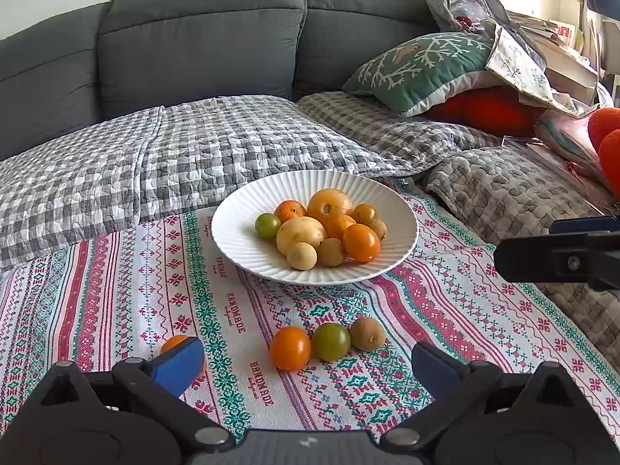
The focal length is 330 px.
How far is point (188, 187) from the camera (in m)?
0.393
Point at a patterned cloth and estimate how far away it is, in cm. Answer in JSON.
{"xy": [104, 300], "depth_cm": 28.4}
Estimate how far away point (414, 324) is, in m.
0.272
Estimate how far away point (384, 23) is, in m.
0.775
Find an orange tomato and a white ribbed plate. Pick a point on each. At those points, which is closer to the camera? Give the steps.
Orange tomato: at (362, 243), depth ≈ 28.2 cm
White ribbed plate: at (236, 239), depth ≈ 31.7 cm
Comparison: 28.2 < 31.7
Closer to the camera: orange tomato
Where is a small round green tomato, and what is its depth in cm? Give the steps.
Position in the image: (268, 224)
Edges: (261, 237), (272, 213)
Span in the image = √((272 - 261)² + (237 - 213)²) = 26 px
True span ≈ 2.7 cm
Depth = focal length × true span / span in the image = 330 × 2.7 / 26 = 34.3 cm
